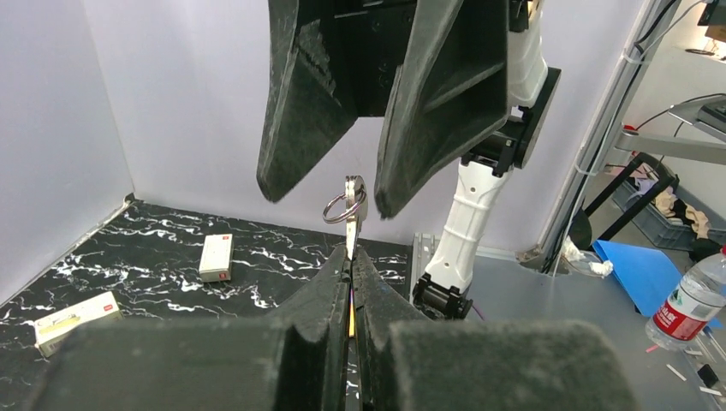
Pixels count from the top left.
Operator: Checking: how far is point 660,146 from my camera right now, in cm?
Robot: 66 centimeters.
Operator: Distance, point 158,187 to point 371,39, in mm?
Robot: 944 millimeters.
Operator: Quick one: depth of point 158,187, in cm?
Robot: 96 centimeters.
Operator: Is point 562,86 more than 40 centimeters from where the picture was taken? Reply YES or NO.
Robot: YES.
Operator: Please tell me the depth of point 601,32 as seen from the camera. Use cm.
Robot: 62 centimeters.
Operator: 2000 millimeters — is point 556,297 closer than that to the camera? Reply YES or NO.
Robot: YES.
